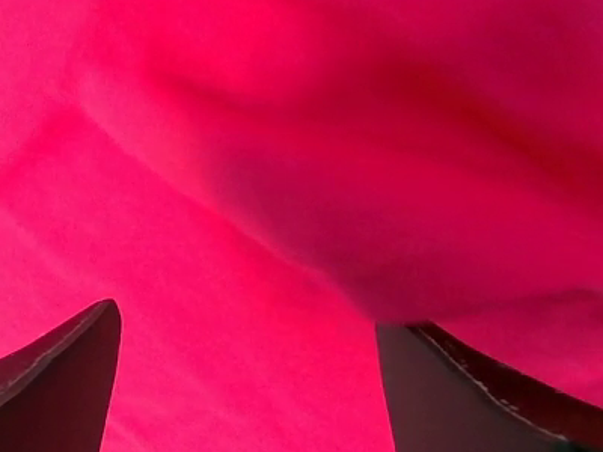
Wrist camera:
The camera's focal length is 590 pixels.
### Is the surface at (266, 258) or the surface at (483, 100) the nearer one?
surface at (483, 100)

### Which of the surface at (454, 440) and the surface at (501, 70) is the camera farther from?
surface at (501, 70)

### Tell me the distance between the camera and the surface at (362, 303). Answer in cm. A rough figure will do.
19

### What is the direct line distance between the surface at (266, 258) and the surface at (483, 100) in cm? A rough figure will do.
9

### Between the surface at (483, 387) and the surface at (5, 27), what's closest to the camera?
surface at (483, 387)

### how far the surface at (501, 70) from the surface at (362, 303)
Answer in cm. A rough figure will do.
8

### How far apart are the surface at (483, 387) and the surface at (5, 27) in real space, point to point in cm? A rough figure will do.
21

